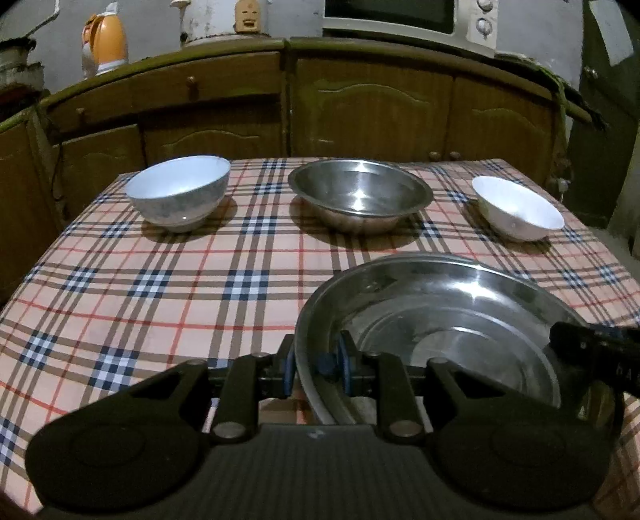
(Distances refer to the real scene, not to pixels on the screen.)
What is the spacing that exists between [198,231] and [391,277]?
9.27 inches

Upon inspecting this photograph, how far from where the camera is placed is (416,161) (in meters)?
0.681

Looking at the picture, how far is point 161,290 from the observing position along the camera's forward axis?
26.0 centimetres

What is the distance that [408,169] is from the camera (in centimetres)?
49.9

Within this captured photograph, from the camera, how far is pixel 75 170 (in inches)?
25.18

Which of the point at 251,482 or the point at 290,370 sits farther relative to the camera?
the point at 290,370

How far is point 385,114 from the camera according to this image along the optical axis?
0.610 m

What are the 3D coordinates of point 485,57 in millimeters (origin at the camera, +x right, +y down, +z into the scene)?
(457, -590, 560)

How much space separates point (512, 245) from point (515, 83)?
52.8cm

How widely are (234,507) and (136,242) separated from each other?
356 millimetres

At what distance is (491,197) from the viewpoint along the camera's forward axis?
395 mm

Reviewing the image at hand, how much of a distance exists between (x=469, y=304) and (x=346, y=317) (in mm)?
110

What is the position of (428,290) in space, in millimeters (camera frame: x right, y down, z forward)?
(90, 14, 233)

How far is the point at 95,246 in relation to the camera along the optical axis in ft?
0.999

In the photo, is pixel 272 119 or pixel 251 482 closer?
pixel 251 482

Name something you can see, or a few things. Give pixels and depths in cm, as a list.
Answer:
- checked tablecloth (160, 288): 26.1 cm
- steel plate (460, 320): 21.7 cm

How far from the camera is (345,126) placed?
0.632m
